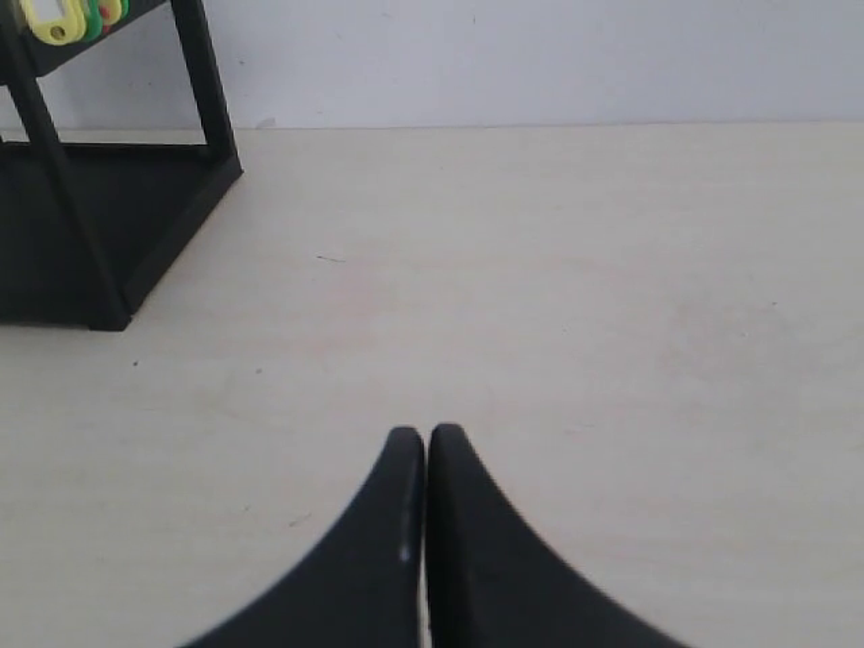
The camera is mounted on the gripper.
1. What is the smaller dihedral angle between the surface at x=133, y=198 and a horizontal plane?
0°
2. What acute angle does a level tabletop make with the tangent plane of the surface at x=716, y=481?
0°
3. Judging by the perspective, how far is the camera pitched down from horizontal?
39°
